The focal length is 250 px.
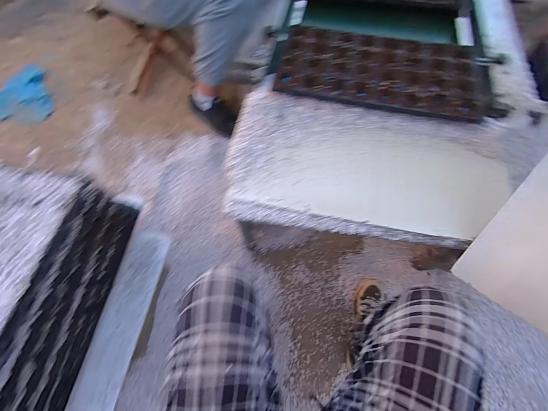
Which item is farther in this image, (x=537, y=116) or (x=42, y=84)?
(x=42, y=84)

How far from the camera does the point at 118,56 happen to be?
1.133 meters

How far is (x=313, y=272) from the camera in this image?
778 millimetres

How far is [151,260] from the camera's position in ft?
2.136

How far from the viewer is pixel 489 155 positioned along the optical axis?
53.1 centimetres

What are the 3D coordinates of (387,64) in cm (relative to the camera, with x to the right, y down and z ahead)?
(27.3, -33.9, 59.3)

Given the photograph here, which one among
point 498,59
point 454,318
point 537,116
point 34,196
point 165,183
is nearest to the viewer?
point 454,318

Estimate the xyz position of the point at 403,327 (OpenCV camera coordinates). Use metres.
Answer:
(0.181, 0.171, 0.345)

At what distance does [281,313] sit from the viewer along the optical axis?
2.408 ft

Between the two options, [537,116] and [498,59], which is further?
[498,59]

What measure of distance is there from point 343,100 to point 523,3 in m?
1.609

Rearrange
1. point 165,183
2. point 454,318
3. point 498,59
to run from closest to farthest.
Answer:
point 454,318 → point 498,59 → point 165,183

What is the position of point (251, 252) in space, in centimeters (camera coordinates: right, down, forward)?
(-7.3, 15.0, 79.2)

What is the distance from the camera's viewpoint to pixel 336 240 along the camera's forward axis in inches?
32.44

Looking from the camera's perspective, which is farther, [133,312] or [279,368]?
[279,368]

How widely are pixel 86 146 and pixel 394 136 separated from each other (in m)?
1.073

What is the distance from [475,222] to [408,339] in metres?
0.298

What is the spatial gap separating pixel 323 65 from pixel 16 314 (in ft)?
2.440

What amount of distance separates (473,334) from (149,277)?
0.657 metres

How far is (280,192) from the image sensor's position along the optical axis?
1.688ft

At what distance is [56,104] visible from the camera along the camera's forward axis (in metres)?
1.011

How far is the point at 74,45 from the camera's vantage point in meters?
1.084

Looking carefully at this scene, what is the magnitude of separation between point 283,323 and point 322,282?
0.171 m
